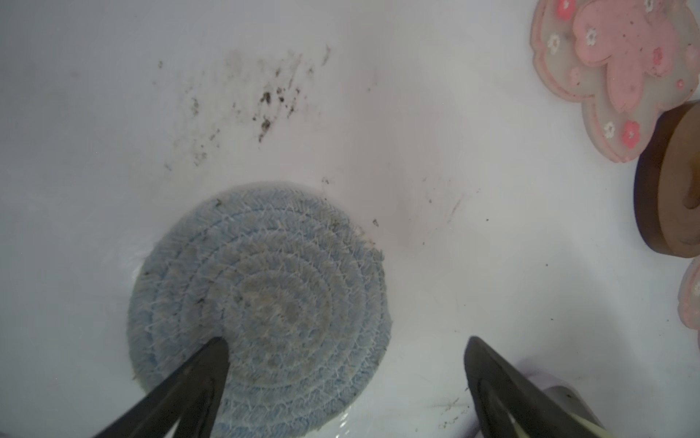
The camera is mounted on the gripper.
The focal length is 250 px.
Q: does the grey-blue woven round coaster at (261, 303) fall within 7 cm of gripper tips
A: yes
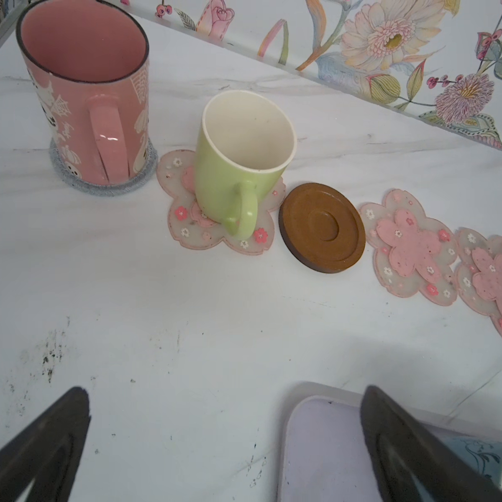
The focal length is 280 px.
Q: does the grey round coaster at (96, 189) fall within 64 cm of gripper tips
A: yes
